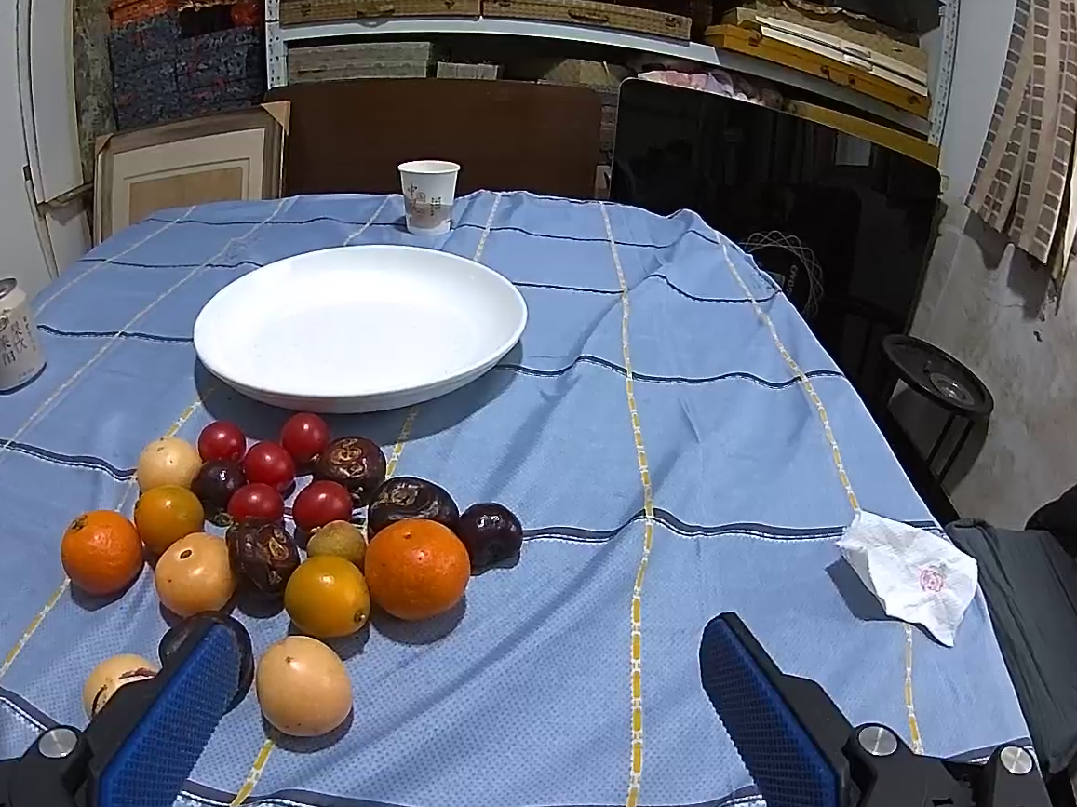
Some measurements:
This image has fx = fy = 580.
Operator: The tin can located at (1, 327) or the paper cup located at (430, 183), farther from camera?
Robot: the paper cup
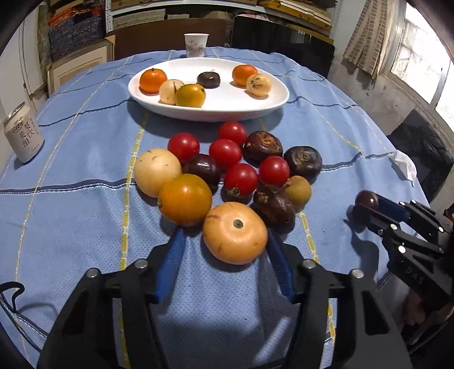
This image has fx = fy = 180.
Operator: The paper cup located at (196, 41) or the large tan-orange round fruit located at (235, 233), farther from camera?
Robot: the paper cup
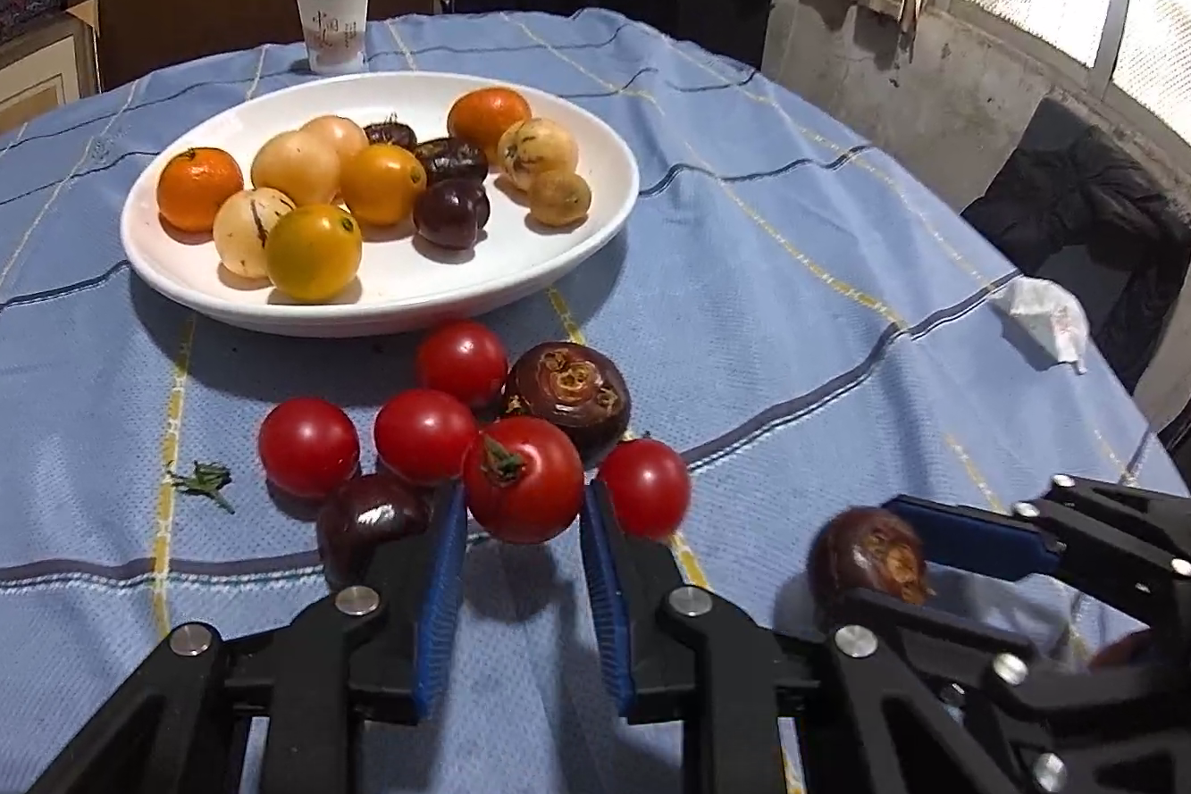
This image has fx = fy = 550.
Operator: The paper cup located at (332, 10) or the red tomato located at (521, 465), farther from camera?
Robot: the paper cup
